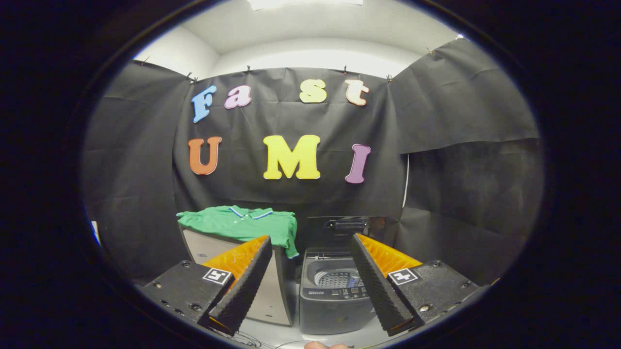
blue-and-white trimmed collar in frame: yes
